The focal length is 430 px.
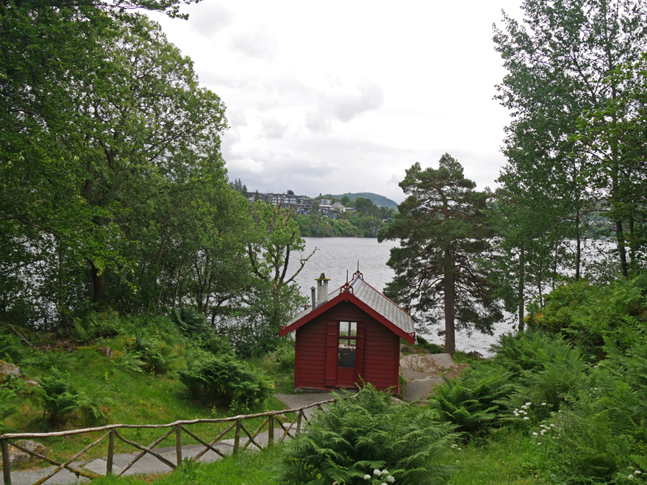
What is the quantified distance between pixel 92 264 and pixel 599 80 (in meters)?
21.3

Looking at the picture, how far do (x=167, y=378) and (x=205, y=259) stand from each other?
12.4 meters

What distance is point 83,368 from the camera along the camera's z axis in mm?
12359

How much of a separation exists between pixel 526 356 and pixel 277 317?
673 inches

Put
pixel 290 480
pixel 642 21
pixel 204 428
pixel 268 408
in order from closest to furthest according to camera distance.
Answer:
pixel 290 480, pixel 204 428, pixel 268 408, pixel 642 21

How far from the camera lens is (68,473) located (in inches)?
278

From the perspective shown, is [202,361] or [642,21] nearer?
[202,361]

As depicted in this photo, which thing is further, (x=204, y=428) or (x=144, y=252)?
(x=144, y=252)

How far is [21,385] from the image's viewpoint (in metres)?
9.50

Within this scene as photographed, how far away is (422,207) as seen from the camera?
27.9 metres

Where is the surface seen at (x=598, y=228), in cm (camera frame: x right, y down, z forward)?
(1146, -60, 1780)

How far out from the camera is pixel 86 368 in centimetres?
1241

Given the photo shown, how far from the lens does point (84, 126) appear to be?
505 inches

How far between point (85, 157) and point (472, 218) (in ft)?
70.6

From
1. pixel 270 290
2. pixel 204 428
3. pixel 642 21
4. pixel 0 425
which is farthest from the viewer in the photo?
pixel 270 290

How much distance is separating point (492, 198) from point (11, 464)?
26848mm

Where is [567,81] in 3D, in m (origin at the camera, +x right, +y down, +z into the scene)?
(9.85, -6.52, 17.23)

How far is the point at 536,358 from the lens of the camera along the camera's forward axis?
1077cm

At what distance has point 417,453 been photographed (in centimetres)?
529

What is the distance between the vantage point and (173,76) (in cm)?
1969

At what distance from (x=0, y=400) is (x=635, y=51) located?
74.9 feet

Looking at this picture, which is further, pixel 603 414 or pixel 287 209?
pixel 287 209

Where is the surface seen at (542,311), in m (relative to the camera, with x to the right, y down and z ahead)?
(8.19, 2.57, 15.91)
